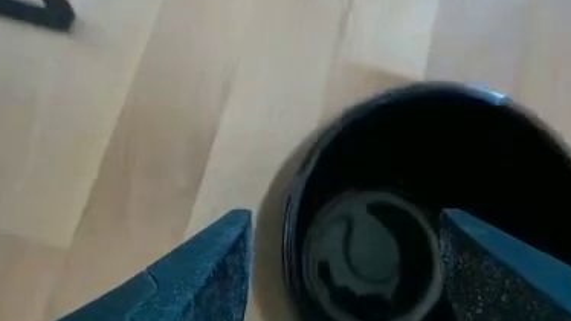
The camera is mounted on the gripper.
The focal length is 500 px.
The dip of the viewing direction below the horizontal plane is 76 degrees.
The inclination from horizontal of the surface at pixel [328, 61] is 0 degrees.
